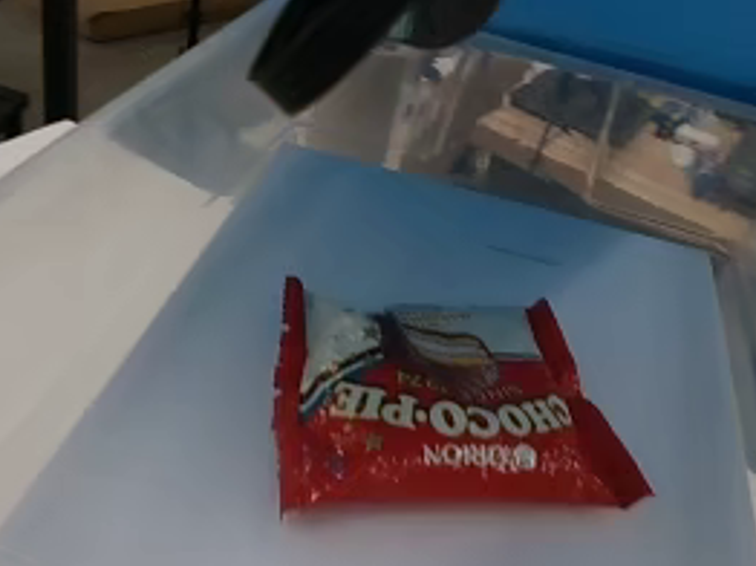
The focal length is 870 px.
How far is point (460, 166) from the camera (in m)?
0.453
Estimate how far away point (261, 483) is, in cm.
26.4
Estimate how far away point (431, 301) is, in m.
0.356
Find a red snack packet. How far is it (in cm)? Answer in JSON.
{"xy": [411, 402], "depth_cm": 26.9}
